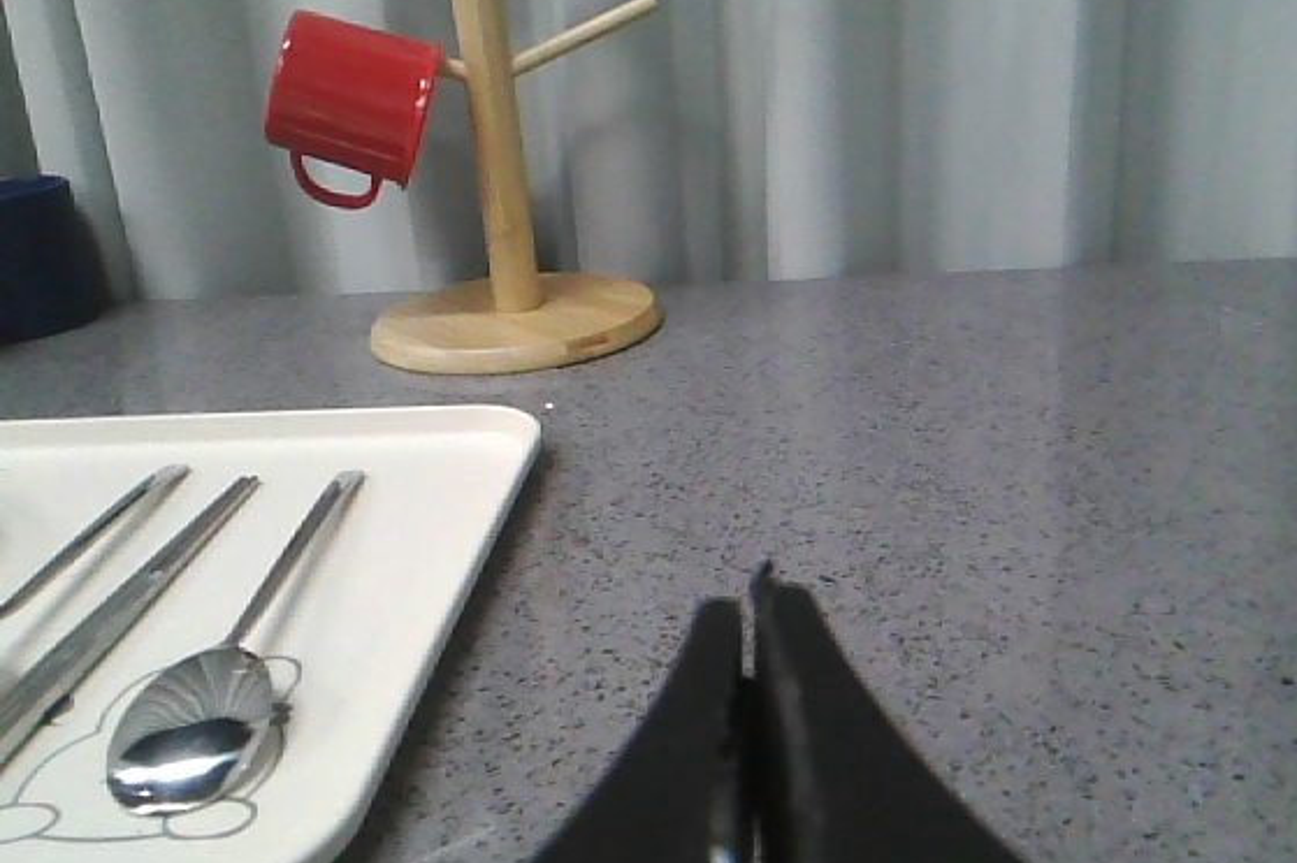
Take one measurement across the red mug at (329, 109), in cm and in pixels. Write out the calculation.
Physical size: about 6.7 cm
Opposite edges: (271, 95), (421, 133)
Size in the image = sqrt((421 - 271)^2 + (133 - 95)^2) = 155 px
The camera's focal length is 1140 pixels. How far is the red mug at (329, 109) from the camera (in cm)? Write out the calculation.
Distance = focal length * physical size / size in the image = 1140 * 6.7 / 155 = 49.3 cm
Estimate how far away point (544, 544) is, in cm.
38.0
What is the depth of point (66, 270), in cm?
64.9
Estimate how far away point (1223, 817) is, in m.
0.25
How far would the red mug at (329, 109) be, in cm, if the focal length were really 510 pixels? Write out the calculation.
Distance = focal length * physical size / size in the image = 510 * 6.7 / 155 = 22.0 cm
